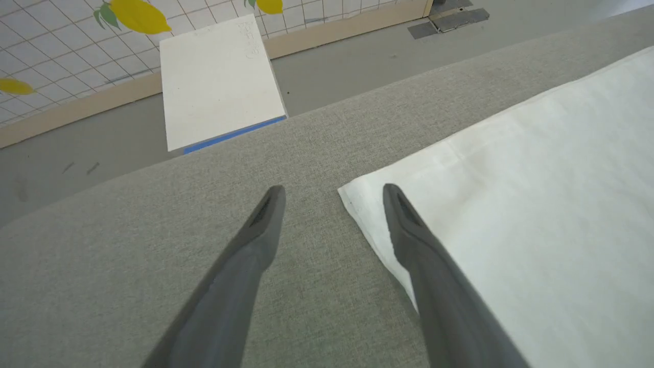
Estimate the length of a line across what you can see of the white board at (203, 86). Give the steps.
Physical size ≈ 22.7 cm
Endpoints: (163, 100), (271, 64)
Apparent size = √((271 − 163)² + (100 − 64)²) = 114 px
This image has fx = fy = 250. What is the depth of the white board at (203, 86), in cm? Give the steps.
Distance from the camera = focal length × physical size / apparent size = 250 × 22.7 / 114 = 49.8 cm
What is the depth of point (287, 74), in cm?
68.5
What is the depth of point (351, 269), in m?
0.150
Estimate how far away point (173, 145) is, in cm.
45.6
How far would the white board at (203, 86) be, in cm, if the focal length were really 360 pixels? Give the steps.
Distance from the camera = focal length × physical size / apparent size = 360 × 22.7 / 114 = 71.7 cm
